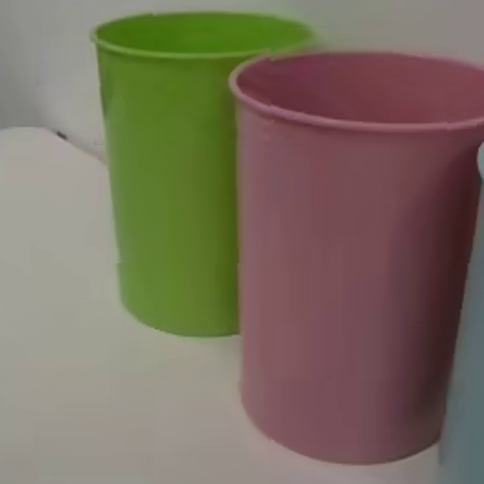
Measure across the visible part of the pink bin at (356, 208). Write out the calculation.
Actual span: about 26.7 cm
Edges: (375, 52), (375, 462)
Span in the image = 462 - 52 = 410 px
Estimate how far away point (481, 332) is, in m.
0.31
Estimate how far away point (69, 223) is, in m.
0.75
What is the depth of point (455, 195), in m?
0.37
